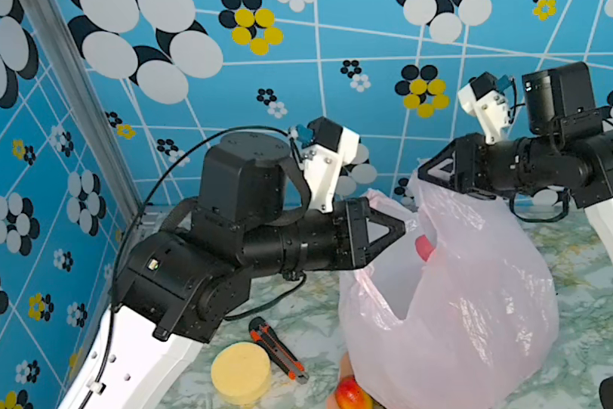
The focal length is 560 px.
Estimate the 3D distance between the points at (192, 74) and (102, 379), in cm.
76.6
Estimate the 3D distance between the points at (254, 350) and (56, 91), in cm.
57.2
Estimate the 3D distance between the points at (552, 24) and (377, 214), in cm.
60.5
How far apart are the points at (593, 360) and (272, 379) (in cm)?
57.1
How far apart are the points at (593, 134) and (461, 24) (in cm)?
47.1
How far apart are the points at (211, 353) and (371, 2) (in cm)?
66.5
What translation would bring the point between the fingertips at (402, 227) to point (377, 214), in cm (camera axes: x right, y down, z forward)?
-2.8, -1.1, -3.2
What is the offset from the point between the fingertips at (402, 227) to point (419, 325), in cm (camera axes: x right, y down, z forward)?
1.9, 10.6, 0.7
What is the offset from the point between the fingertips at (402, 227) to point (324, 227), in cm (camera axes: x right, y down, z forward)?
-7.8, 0.6, -8.3
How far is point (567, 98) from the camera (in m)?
0.558
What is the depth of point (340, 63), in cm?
100.9
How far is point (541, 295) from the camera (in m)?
0.775
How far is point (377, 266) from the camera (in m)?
0.575
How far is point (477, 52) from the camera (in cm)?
98.4
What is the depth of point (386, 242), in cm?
57.6
